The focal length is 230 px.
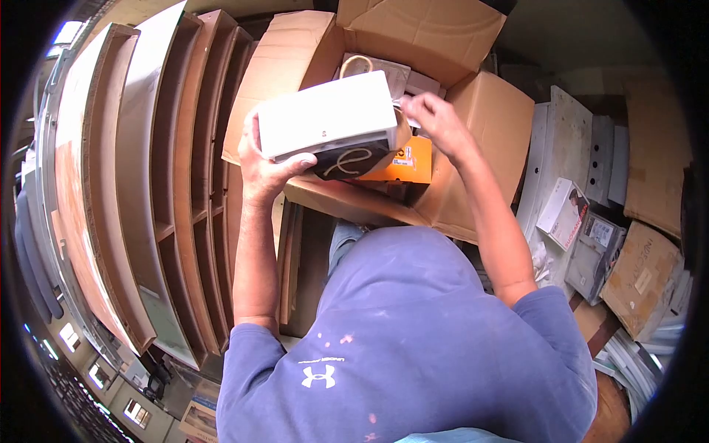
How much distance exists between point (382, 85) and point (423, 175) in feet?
1.31

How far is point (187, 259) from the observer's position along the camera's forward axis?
21.52 inches

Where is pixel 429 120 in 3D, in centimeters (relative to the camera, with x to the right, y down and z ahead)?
(10.3, -13.5, 27.4)

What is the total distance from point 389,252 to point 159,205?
63.1 centimetres

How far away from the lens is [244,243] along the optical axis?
31.8cm

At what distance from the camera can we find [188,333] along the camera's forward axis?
2.140 feet

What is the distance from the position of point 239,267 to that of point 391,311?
0.25m

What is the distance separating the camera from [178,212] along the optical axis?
498 mm

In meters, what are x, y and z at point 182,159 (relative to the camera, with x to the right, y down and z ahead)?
(-0.449, -0.160, 0.452)

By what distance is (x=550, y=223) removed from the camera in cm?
55.2

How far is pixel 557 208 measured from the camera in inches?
21.35

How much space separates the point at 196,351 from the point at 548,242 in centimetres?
152.9

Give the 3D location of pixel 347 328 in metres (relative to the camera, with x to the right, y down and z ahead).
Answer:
(-0.007, 0.126, 0.243)

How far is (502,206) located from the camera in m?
0.28

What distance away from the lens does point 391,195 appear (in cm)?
74.7

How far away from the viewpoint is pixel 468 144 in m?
0.27

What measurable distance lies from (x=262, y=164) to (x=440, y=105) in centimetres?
26.7
